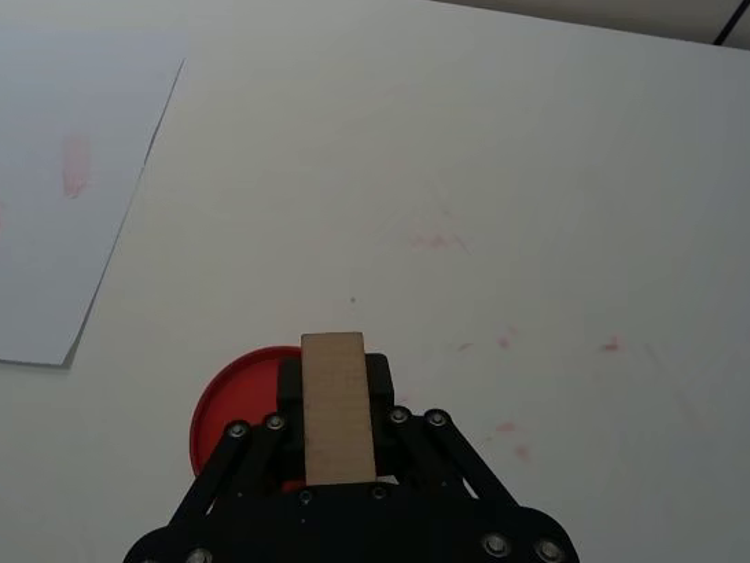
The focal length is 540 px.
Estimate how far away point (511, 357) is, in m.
0.224
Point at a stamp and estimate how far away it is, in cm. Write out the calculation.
Location: (337, 407)
Endpoints: (304, 409), (370, 407)
Size in the image = √((370 - 304)² + (409 - 407)²) = 66 px
Actual size ≈ 1.7 cm
Distance = focal length · actual size / size in the image = 540 · 1.7 / 66 = 13.9 cm
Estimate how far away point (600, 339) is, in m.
0.229
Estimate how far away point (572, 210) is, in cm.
26.1
